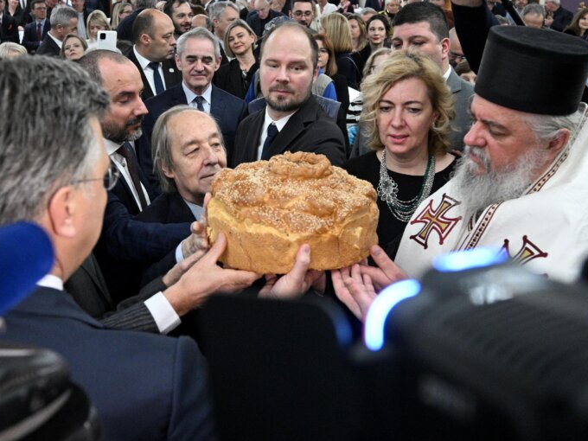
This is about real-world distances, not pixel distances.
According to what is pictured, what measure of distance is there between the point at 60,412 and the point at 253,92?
15.0 ft

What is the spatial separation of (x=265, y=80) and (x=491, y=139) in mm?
1716

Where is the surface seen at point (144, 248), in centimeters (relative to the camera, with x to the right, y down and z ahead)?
(-54, 10, 235)

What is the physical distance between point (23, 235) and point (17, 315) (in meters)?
0.57

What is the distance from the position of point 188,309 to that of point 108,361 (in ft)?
2.18

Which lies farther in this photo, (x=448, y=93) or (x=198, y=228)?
(x=448, y=93)

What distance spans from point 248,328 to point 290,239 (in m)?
1.08

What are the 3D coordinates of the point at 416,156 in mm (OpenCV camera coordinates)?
(511, -267, 2781)

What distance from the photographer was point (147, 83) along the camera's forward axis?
5.60 meters

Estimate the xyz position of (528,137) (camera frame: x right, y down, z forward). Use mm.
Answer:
(670, -239, 1920)

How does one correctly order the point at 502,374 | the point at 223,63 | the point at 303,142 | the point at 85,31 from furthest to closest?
the point at 85,31 → the point at 223,63 → the point at 303,142 → the point at 502,374

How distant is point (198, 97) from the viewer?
4.40 metres

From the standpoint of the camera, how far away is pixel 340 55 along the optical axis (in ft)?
19.8

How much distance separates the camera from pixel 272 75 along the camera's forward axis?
3431 mm

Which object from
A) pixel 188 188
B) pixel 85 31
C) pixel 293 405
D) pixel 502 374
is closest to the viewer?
pixel 502 374

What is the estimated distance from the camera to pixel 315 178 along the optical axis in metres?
2.01

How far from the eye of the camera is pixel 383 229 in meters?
2.64

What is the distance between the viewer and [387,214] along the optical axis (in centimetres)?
267

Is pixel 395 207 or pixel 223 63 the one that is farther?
pixel 223 63

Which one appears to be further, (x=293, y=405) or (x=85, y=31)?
(x=85, y=31)

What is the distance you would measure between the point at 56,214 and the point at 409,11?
3.15 metres

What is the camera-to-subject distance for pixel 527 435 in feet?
1.55

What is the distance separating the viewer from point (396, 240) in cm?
246
